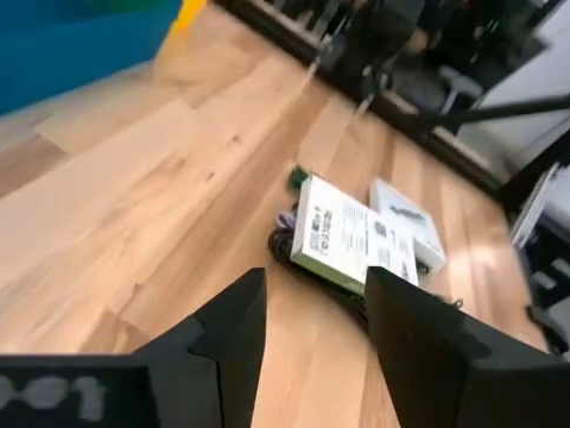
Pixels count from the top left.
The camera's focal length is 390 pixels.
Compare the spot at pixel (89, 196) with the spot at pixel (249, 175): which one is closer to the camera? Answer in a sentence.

That would be the spot at pixel (89, 196).

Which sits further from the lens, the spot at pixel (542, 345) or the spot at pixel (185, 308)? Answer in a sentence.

I think the spot at pixel (542, 345).

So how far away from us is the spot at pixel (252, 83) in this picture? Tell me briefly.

0.510m.

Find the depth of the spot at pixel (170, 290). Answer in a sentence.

That's 0.247m.

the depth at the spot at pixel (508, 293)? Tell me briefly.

Maybe 0.479m.

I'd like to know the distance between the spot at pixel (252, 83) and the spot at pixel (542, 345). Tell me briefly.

Looks like 0.474m.

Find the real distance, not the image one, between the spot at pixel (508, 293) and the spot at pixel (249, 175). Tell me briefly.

Roughly 0.359m.

